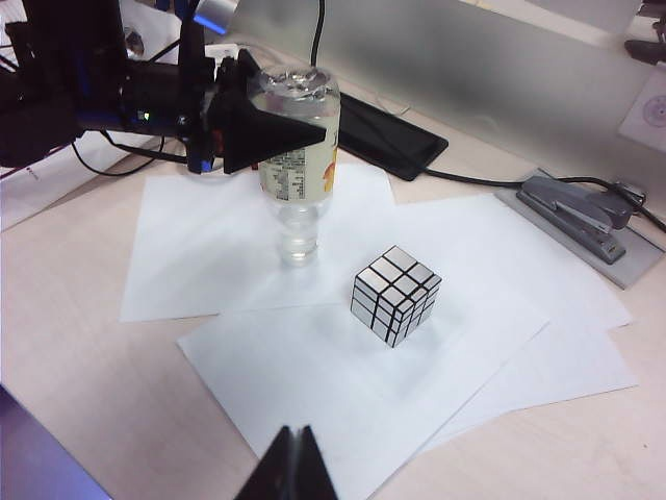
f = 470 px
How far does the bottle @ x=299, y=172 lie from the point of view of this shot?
37.7 cm
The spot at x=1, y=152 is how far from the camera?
32.0 cm
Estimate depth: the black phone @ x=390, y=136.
65.8 cm
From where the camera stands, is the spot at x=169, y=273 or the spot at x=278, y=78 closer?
The spot at x=278, y=78
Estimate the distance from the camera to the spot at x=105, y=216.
53.5 cm
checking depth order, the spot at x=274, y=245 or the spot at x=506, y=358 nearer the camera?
The spot at x=506, y=358
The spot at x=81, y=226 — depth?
52.4 cm
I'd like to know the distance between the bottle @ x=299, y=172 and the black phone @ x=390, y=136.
31.4 cm
